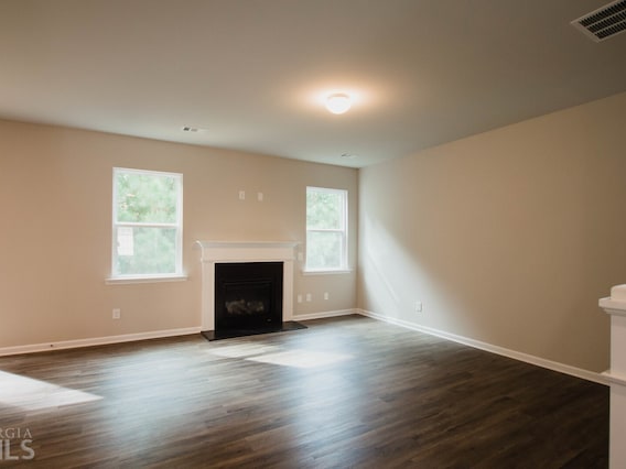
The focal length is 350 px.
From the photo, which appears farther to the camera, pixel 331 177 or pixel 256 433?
pixel 331 177

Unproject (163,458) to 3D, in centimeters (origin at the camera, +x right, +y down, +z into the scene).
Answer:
(-89, 134, 203)

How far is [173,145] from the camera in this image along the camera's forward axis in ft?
15.4

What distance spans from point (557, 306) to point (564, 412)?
4.01 feet

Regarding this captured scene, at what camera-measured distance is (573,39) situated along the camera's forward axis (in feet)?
7.59

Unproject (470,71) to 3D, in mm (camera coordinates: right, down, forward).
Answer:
(1209, -1266, 2744)

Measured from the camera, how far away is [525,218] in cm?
392

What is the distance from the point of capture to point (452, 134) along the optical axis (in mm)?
4396

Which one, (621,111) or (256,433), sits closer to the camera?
(256,433)

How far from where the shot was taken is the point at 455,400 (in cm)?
290

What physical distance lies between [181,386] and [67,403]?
85 centimetres

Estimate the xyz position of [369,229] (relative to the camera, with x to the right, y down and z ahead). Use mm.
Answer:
(977, -87, 6094)

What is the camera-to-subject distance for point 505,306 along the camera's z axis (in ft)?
13.5

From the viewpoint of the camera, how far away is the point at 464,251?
4.54m

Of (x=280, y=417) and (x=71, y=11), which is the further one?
(x=280, y=417)

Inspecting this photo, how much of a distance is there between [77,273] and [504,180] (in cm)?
518

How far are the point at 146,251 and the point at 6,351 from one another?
5.90ft

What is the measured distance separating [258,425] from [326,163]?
4.44m

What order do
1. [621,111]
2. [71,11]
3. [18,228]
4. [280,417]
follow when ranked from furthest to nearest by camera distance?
1. [18,228]
2. [621,111]
3. [280,417]
4. [71,11]

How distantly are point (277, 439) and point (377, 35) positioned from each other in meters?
2.71

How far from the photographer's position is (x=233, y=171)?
5.15 m

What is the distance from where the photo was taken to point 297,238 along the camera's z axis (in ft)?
18.8

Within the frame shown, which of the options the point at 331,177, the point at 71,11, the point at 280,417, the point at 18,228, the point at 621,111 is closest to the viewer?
the point at 71,11
